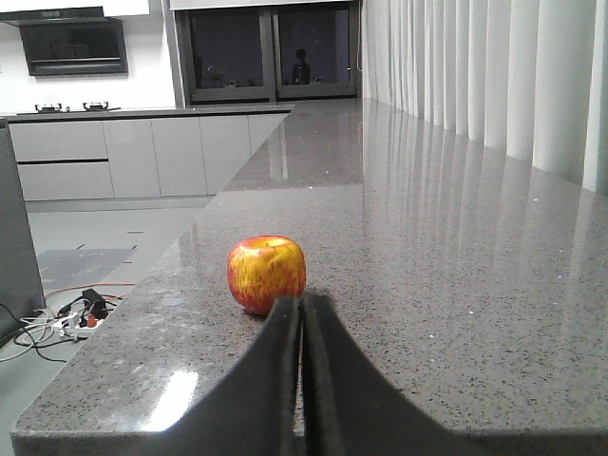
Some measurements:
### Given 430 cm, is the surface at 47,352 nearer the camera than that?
Yes

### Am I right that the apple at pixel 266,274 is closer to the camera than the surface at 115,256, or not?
Yes

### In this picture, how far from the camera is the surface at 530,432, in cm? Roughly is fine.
28 cm

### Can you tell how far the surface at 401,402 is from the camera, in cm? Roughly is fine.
8 cm

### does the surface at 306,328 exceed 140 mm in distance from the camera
No

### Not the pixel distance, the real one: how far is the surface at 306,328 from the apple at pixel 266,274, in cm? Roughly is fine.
30 cm

